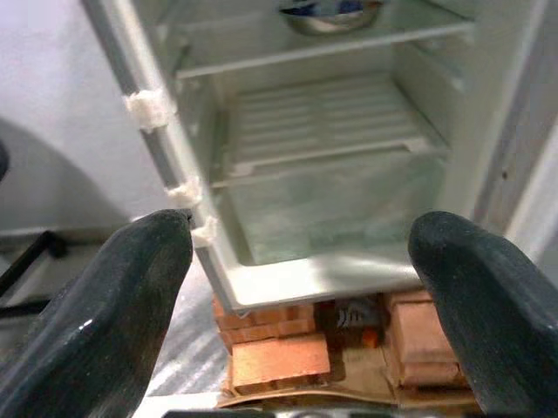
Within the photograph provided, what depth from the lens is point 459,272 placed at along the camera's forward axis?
0.08m

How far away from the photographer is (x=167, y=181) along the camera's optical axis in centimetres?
43.5

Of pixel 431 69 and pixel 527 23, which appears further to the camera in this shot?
pixel 431 69

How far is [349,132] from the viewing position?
566 mm

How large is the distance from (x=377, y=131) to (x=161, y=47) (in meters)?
0.33

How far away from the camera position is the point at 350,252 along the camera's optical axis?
27.27 inches

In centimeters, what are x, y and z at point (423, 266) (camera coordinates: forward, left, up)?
(9.4, -3.8, -1.5)

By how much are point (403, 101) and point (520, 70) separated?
25.4 cm

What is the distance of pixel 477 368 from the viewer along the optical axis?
0.07m

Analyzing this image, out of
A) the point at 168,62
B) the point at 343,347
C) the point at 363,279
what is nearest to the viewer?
the point at 168,62

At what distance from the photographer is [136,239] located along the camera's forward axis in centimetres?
7.2

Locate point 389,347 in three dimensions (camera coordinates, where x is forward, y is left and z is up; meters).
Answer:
(0.740, -0.226, -0.290)

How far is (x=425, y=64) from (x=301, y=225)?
333 millimetres

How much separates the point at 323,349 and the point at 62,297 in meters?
0.75

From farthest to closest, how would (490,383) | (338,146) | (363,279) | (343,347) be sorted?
(343,347), (363,279), (338,146), (490,383)

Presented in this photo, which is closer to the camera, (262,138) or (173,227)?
(173,227)

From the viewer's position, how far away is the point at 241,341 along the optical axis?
774 mm

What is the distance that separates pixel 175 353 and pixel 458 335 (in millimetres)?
887

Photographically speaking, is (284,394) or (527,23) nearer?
(527,23)

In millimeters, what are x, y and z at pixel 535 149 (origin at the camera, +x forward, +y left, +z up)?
(381, -275, 64)

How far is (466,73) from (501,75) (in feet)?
0.24

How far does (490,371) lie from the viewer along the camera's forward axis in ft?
0.23

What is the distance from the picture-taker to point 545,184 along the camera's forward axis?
1.203 ft
